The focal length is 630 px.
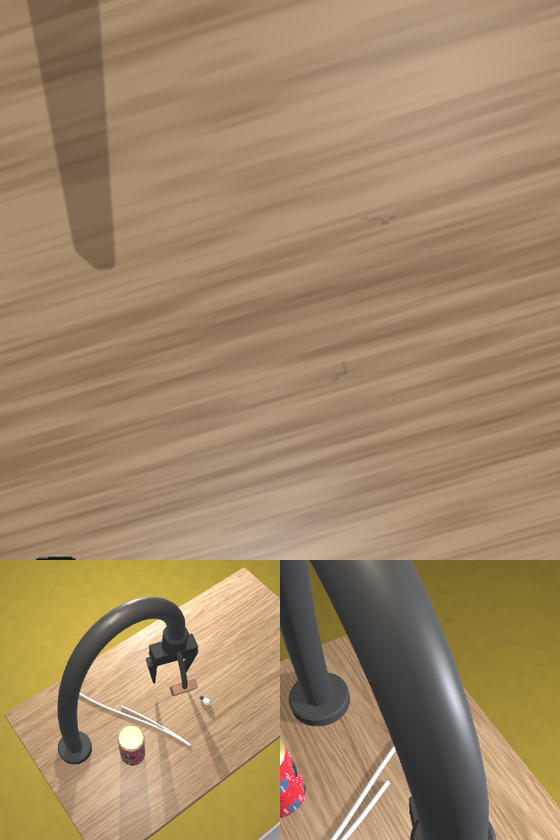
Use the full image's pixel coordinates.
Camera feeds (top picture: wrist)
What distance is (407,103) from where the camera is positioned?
0.10 meters

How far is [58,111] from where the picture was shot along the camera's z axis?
0.11 metres

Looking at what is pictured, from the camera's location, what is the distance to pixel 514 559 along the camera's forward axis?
135 mm

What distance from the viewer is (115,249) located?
11.7 cm

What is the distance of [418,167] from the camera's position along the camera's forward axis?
10.7 cm

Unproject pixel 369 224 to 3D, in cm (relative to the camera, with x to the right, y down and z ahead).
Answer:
(1.6, -1.0, 11.1)

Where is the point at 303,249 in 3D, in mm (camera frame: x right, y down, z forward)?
(4, -5, 114)

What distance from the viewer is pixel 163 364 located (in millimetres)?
124

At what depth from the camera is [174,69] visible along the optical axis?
0.345 ft

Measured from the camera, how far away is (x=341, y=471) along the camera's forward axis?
0.426 ft

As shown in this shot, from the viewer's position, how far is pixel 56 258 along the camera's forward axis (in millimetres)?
118
